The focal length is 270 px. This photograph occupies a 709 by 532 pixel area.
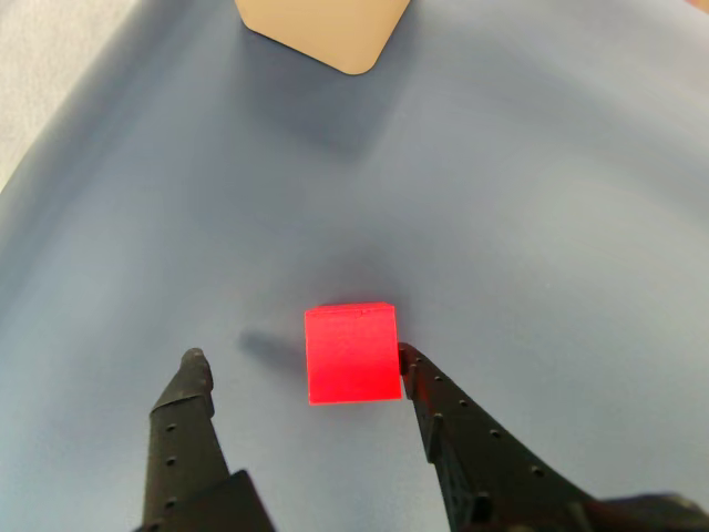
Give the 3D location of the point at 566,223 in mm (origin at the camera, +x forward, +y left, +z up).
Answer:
(147, -119, 23)

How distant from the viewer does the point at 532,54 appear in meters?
0.148

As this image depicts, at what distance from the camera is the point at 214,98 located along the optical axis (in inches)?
5.67

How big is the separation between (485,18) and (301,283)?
0.578ft

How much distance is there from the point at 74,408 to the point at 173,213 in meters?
0.113

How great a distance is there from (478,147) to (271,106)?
11.3 cm

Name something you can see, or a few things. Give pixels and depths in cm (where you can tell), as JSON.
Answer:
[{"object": "bench", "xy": [532, 178], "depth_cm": 14.7}, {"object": "red cube", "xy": [352, 353]}]

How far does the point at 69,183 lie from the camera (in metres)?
0.139

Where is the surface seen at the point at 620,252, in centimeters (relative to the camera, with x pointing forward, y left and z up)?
(14.7, -15.0, 0.8)

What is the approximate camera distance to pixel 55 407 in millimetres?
139

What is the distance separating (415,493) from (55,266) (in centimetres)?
22.0

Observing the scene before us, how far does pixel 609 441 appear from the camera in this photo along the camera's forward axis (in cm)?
14.5

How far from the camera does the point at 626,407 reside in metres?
0.146

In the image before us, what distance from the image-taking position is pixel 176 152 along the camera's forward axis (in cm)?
14.3

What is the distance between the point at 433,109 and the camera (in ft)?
0.482
